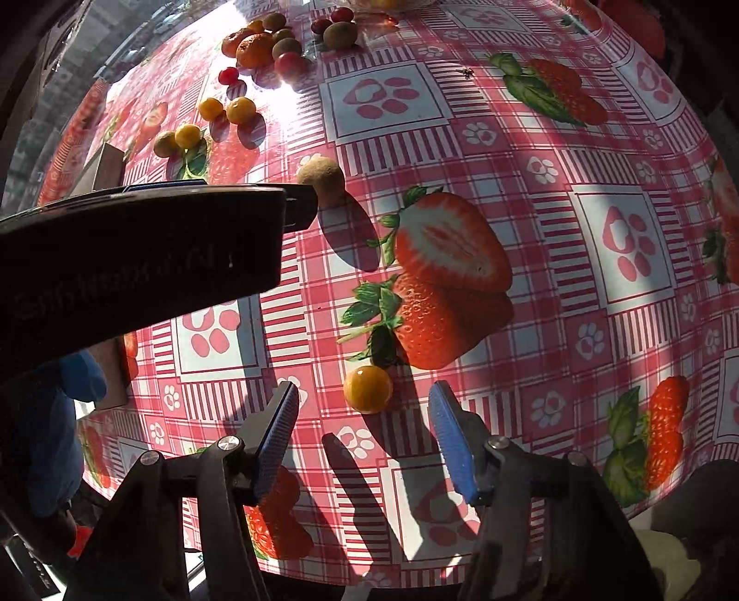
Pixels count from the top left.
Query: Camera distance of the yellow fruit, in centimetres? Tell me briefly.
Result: 11.5 cm or so.
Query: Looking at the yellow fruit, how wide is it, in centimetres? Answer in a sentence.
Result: I'd put it at 2.1 cm.
